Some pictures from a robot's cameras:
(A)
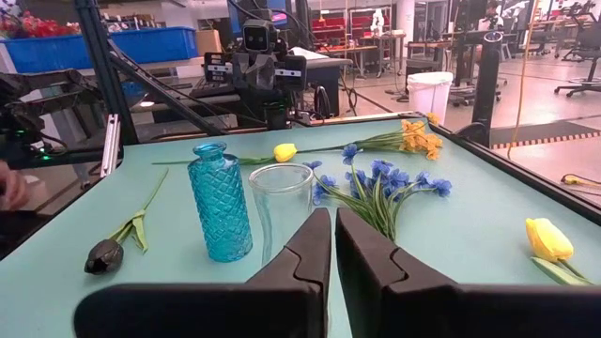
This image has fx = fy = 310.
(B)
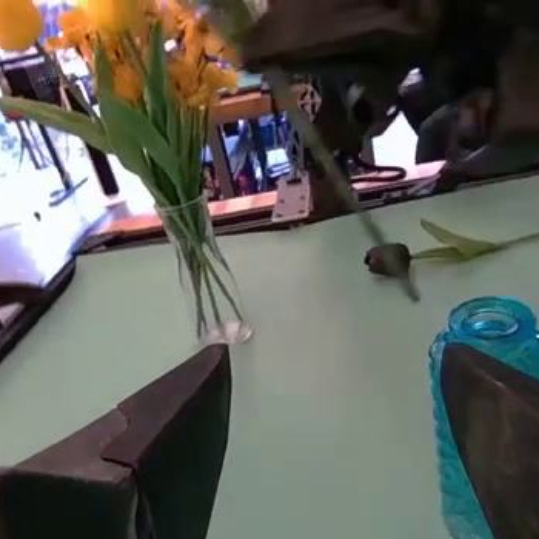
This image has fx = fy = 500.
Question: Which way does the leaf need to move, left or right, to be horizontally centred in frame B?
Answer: right

